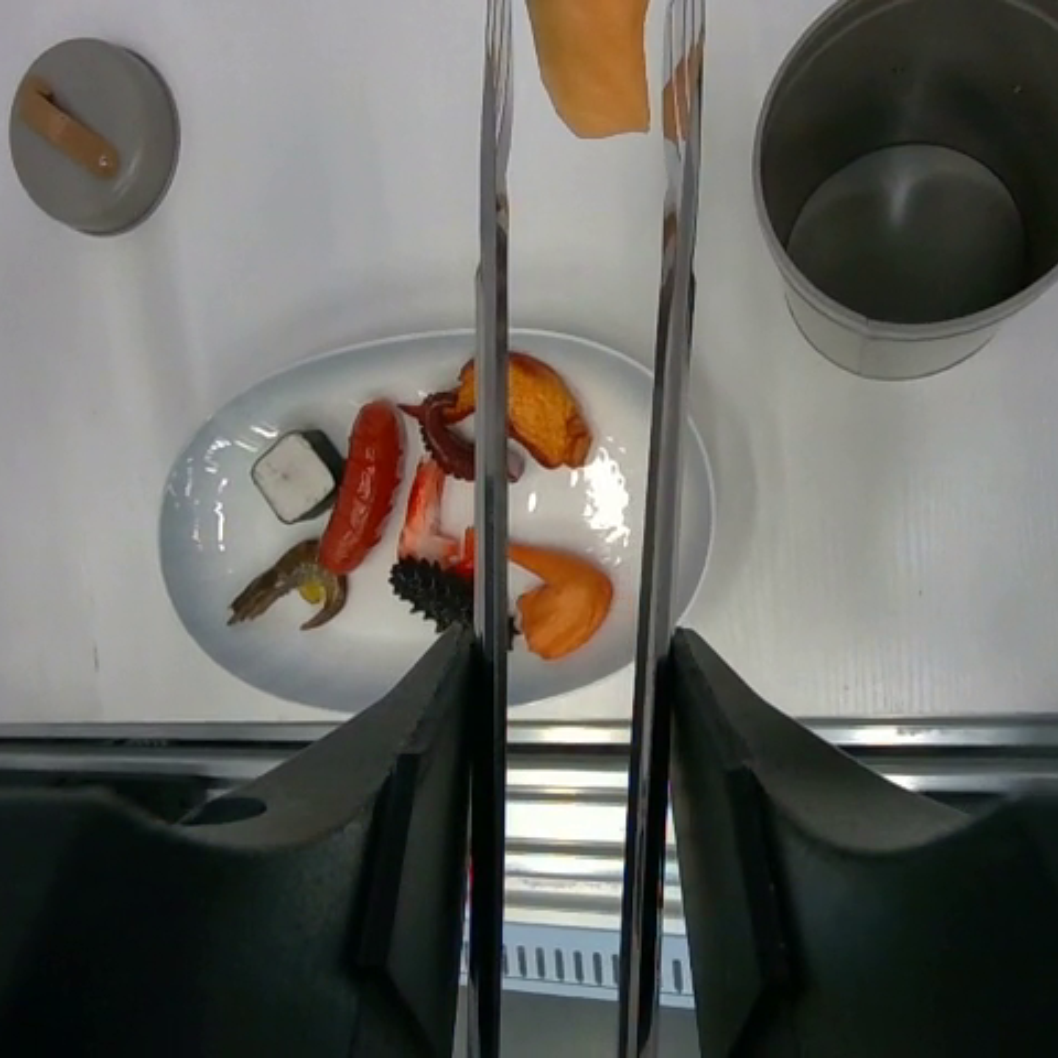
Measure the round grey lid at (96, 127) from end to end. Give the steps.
Physical size ≈ 10.4 cm
Edges: (60, 220), (127, 52)
Size in the image = √((127 − 60)² + (220 − 52)²) = 181 px
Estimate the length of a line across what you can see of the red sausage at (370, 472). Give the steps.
Physical size ≈ 9.4 cm
Edges: (343, 573), (390, 403)
Size in the image = √((390 − 343)² + (573 − 403)²) = 176 px
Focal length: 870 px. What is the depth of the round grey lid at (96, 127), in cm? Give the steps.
Distance = focal length × physical size ÷ size in the image = 870 × 10.4 ÷ 181 = 50.0 cm
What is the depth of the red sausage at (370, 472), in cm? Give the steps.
Distance = focal length × physical size ÷ size in the image = 870 × 9.4 ÷ 176 = 46.5 cm
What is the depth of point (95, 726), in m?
0.55
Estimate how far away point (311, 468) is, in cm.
45.5
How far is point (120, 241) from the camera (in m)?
0.52
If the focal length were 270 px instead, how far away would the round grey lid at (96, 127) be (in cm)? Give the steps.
Distance = focal length × physical size ÷ size in the image = 270 × 10.4 ÷ 181 = 15.5 cm
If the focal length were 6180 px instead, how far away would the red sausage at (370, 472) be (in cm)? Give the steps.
Distance = focal length × physical size ÷ size in the image = 6180 × 9.4 ÷ 176 = 330.1 cm
